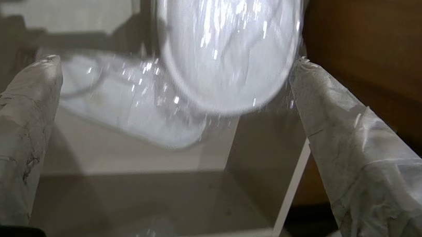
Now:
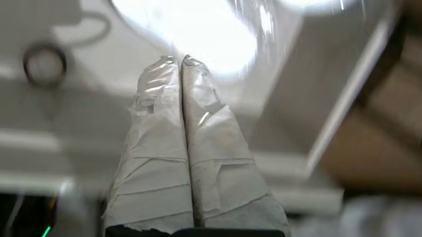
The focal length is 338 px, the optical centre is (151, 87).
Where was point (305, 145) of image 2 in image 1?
[271, 217]
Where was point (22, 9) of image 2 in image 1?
out of view
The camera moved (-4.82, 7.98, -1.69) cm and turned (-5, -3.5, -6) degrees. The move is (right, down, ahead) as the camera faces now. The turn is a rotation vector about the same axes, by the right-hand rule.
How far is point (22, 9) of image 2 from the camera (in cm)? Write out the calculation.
Same point in image 1: out of view, so can't triangulate
Estimated depth ≈ 46.4 cm
